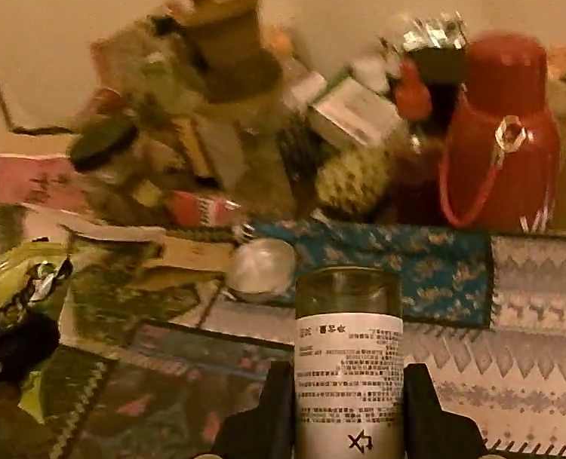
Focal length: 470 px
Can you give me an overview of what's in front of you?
I see a cluttered table covered with patterned cloths, with a jumble of jars, boxes and packets along the back by a pale wall. A large red flask stands among them on the right. Close to me, a container with a printed white label sits between my dark gripper fingers.
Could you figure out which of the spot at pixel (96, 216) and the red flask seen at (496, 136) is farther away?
The spot at pixel (96, 216)
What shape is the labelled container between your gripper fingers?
It is cylindrical.
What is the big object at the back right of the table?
A red flask with a handle
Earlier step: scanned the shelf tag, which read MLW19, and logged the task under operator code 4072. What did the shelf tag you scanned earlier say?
MLW19
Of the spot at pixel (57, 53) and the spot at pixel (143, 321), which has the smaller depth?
The spot at pixel (143, 321)
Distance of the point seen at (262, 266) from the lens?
43.9 cm
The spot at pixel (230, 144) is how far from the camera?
47.2 cm
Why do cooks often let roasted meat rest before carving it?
Resting helps the meat hold on to its juices when it is cut.
